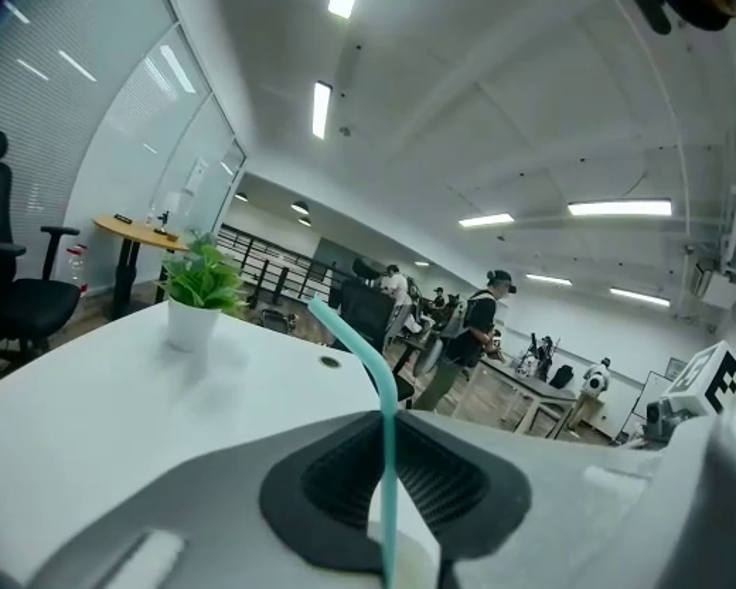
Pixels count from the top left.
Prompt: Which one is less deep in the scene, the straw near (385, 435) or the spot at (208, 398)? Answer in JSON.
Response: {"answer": "straw near (385, 435)"}

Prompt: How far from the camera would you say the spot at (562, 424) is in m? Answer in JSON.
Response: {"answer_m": 1.66}

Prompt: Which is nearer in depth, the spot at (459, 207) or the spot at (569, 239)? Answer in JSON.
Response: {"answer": "spot at (569, 239)"}

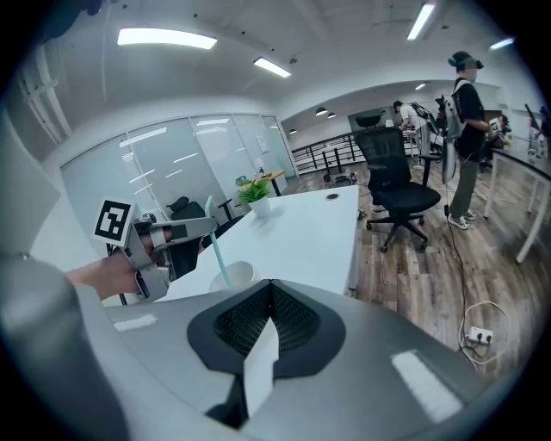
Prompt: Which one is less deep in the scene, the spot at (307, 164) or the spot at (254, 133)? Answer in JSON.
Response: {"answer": "spot at (254, 133)"}

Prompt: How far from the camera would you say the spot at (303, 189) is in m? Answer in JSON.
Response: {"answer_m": 2.99}

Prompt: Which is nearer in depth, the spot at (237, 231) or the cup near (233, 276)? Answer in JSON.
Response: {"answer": "cup near (233, 276)"}

